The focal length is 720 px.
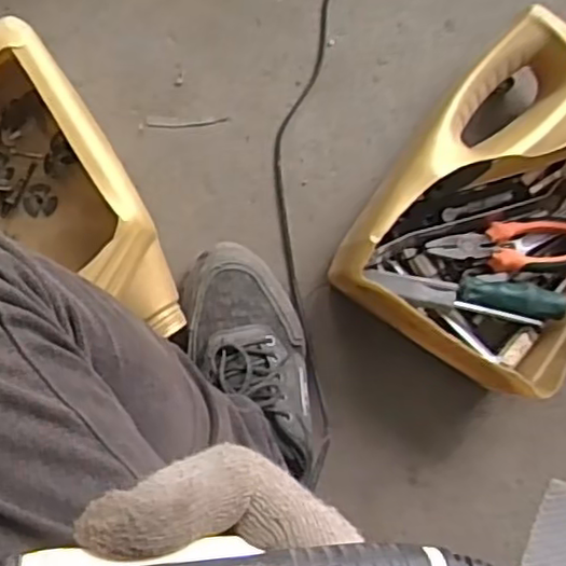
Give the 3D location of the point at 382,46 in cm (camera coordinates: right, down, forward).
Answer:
(8.9, -22.1, 72.2)

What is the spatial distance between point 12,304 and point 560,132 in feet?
1.74

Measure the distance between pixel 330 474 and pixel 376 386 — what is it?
3.79 inches

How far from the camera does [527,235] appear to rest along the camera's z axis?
728mm

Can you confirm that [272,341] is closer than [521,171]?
Yes

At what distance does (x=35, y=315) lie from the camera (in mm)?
275

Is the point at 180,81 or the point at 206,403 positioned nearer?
the point at 206,403

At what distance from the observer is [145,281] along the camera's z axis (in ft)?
1.93

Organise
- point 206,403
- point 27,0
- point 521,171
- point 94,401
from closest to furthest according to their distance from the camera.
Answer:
point 94,401
point 206,403
point 27,0
point 521,171

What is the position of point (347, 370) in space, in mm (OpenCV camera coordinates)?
(59, 85, 705)

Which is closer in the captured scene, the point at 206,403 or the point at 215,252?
the point at 206,403

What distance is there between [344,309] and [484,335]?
13.8 centimetres

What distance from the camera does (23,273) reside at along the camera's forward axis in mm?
282

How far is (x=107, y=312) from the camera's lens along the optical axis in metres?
0.34

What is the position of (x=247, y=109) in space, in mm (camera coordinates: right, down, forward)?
(-36, -161, 689)

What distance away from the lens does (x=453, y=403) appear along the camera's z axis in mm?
743

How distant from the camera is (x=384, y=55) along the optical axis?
72.2 centimetres

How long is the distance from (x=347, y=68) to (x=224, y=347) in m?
0.30

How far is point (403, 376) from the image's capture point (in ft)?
2.37

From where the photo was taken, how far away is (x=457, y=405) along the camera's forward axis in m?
0.74

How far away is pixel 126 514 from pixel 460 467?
602 millimetres

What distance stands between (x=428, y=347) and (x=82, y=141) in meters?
0.35

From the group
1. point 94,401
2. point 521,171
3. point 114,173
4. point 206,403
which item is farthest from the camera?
point 521,171
